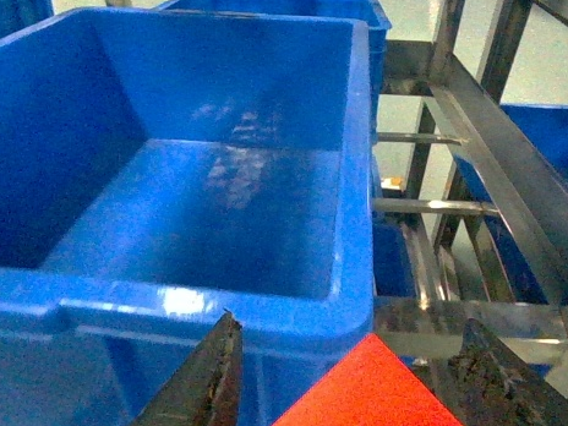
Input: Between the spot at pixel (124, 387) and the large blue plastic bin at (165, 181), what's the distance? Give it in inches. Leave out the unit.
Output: 15.6
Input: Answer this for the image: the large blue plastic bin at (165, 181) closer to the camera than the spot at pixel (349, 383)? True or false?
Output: False.
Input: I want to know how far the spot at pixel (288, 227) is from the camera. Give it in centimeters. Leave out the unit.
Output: 52.0
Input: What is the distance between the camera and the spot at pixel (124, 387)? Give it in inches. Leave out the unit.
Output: 8.7
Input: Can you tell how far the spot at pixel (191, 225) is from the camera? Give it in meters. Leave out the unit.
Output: 0.523
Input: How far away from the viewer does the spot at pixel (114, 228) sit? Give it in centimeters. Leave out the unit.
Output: 51.8
